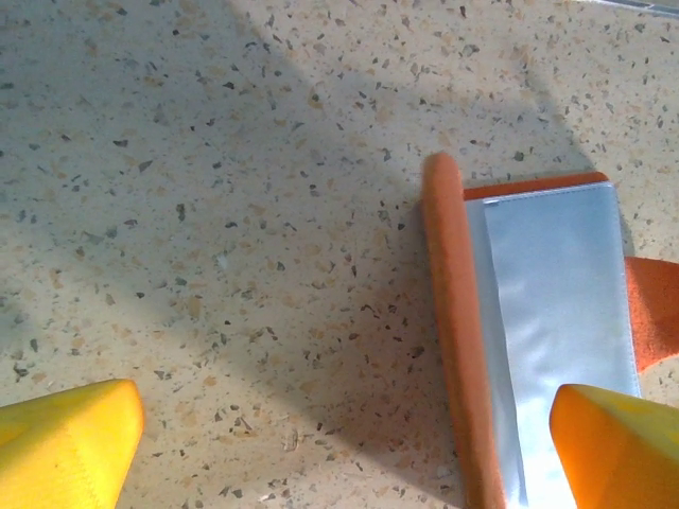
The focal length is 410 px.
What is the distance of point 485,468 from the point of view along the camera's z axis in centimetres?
12.0

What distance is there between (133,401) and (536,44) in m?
0.156

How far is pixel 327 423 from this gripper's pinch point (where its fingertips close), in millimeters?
27

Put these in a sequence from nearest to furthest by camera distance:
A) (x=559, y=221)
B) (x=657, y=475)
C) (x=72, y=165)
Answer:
(x=657, y=475), (x=72, y=165), (x=559, y=221)

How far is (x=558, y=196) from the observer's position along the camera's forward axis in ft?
0.423

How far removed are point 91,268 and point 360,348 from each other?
0.073m

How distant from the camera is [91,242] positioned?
10.0 cm

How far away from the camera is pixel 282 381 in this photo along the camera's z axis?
0.112 metres

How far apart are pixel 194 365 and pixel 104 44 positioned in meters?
0.083

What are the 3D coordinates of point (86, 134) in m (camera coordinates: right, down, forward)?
(-0.062, -0.029, 0.100)

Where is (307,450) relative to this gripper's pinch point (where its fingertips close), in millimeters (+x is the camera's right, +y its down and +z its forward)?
(-10, 20, 21)

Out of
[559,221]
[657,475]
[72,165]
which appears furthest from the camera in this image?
[559,221]

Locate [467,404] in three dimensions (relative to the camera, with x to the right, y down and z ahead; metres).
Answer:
(0.037, 0.044, 0.120)

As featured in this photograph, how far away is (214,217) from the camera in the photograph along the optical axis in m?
0.108

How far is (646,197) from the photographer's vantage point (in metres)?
0.147

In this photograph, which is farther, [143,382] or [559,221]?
[559,221]

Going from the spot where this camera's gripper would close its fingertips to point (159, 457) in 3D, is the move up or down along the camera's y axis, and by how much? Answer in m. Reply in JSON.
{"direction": "down", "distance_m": 0.017}

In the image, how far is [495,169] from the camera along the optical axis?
0.428 ft

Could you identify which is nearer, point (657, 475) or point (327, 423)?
point (657, 475)

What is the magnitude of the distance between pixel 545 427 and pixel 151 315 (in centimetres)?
11.9

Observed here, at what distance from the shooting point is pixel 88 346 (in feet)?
0.327

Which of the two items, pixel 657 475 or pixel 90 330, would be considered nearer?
pixel 657 475

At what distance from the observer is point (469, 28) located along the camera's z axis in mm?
128

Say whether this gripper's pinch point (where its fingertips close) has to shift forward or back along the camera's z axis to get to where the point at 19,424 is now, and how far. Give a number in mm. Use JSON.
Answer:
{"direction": "back", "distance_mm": 23}

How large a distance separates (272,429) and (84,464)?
0.047 m

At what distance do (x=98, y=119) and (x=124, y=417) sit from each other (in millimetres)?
70

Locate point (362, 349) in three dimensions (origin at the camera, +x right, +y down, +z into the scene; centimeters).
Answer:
(0.7, 2.7, 11.8)
